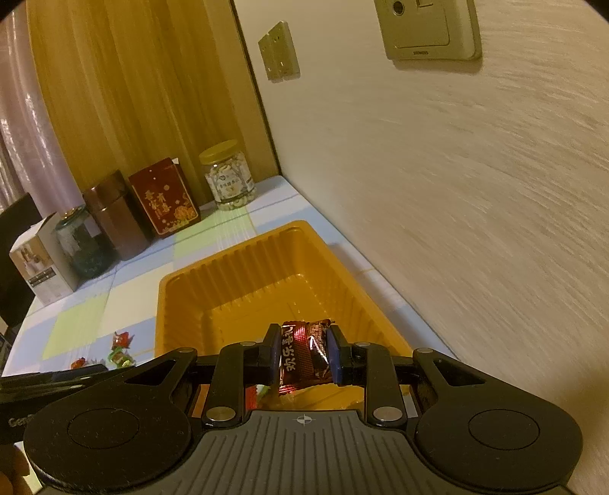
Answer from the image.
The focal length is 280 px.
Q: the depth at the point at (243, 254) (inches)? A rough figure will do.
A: around 14 in
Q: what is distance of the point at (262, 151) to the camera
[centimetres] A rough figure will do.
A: around 67 cm
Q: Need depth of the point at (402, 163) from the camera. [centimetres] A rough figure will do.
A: around 22 cm
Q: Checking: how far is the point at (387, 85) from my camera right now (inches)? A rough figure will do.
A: around 7 in
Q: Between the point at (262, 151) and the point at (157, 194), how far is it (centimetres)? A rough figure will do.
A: around 28 cm
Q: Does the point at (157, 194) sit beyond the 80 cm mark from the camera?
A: no
